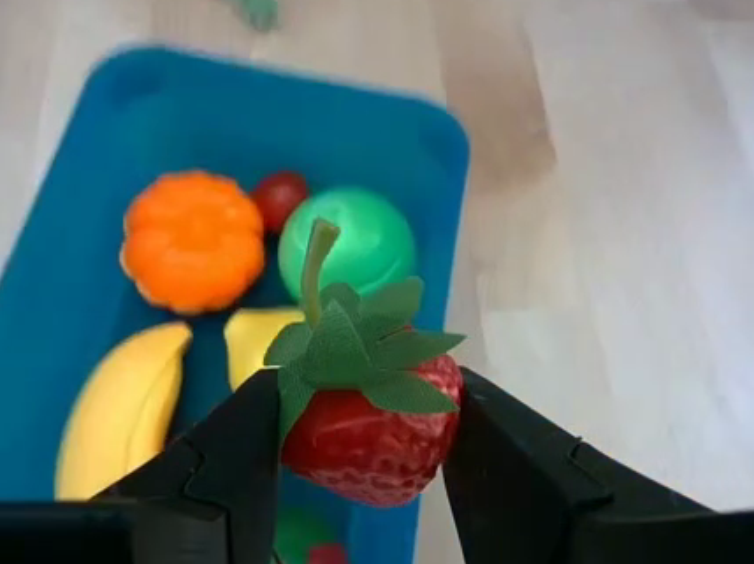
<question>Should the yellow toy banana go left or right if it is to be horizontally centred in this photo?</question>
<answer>Right</answer>
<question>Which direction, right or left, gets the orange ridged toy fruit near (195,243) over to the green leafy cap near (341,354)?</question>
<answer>Right</answer>
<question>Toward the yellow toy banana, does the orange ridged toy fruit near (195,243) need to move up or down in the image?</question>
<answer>Down</answer>
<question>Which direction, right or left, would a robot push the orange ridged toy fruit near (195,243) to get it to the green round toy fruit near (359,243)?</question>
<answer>Right</answer>
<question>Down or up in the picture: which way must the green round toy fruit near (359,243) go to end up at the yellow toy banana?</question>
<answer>Down</answer>
